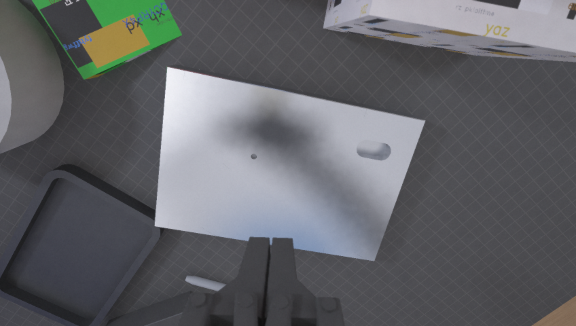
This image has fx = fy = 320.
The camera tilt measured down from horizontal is 69 deg.
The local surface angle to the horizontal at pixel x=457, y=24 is 0 deg.
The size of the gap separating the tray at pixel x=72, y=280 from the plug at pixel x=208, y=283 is 3.8 centimetres.
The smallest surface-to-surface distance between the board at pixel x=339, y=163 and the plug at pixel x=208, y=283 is 5.4 centimetres.
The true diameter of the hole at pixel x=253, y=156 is 0.4 centimetres.
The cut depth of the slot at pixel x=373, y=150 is 1.0 centimetres.
